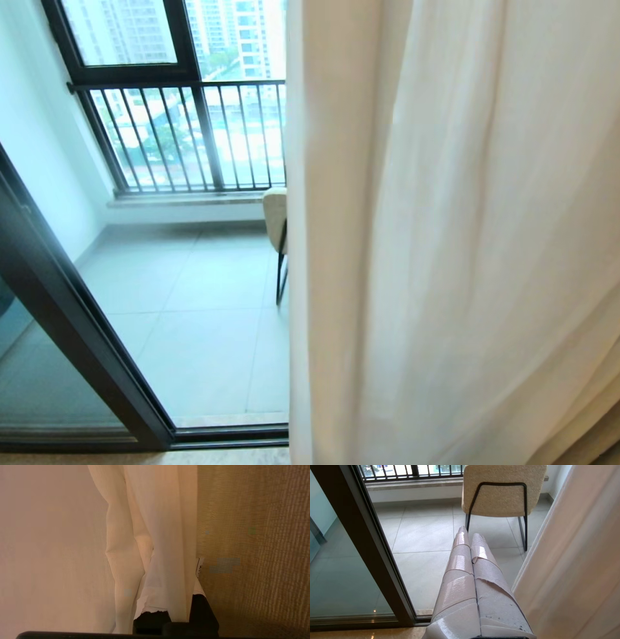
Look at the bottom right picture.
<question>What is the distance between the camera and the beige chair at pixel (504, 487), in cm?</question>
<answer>131.1</answer>
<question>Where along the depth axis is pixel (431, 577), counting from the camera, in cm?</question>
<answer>151.2</answer>
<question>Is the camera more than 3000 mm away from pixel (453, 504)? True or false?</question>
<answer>False</answer>
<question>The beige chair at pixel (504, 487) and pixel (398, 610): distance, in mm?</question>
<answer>1038</answer>
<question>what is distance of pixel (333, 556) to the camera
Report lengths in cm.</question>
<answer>71.7</answer>
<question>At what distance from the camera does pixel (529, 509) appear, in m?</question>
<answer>1.465</answer>
